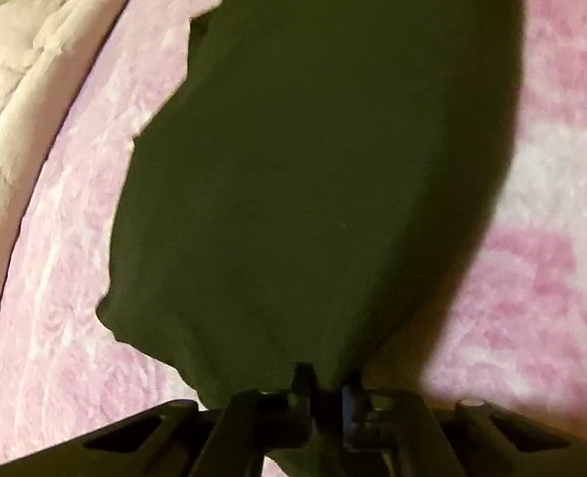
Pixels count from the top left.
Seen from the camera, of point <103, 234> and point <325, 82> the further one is point <103, 234>.
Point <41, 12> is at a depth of 84.0 cm.
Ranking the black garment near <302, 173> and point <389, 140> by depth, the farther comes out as the black garment near <302, 173>.
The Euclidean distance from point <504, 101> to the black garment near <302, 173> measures 10.4 cm.
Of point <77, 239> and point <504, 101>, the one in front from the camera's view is point <504, 101>.
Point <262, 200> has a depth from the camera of 21.1 cm.
